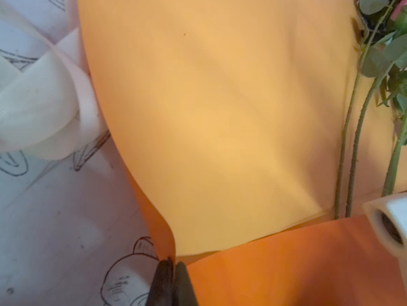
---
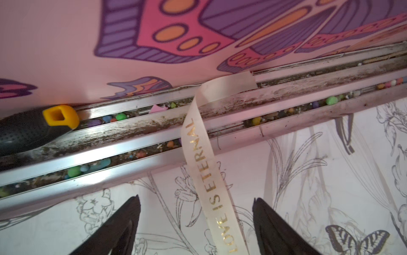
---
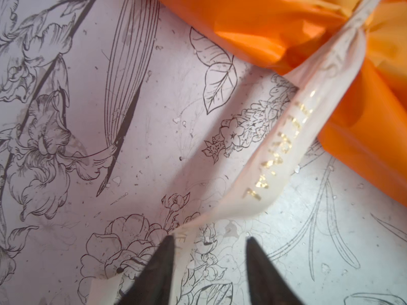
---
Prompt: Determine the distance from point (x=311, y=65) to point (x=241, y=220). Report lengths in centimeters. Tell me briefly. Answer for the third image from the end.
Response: It's about 18.5 centimeters.

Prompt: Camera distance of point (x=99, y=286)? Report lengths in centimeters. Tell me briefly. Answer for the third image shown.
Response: The camera is 15.9 centimeters from point (x=99, y=286).

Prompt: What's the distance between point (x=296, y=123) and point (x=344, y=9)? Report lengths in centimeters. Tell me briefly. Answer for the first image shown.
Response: Best guess: 25.4 centimeters.

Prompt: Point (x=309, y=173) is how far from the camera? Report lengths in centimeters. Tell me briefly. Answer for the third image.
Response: Point (x=309, y=173) sits about 12.8 centimeters away.

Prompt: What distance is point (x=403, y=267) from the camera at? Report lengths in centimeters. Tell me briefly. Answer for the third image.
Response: The camera is 12.2 centimeters from point (x=403, y=267).

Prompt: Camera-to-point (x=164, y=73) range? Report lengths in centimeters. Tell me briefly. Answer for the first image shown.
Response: 12.9 centimeters from the camera.

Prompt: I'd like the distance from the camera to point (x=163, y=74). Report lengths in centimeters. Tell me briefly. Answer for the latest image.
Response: Somewhere near 14.1 centimeters.

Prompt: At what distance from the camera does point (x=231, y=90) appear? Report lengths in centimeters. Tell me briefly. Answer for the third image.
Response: Estimated at 13.4 centimeters.

